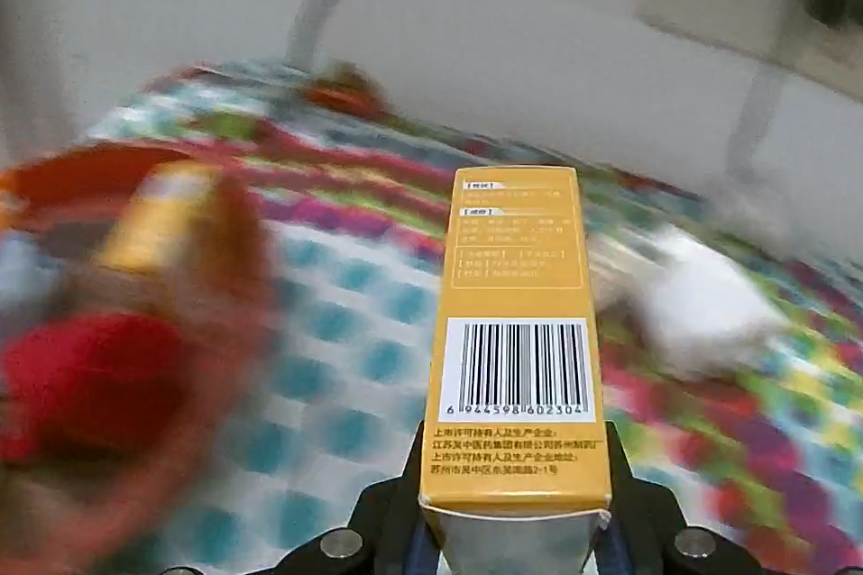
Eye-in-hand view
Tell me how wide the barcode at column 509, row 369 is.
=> Looks like 0.026 meters.
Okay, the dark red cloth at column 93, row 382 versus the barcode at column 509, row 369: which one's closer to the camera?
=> The barcode is closer.
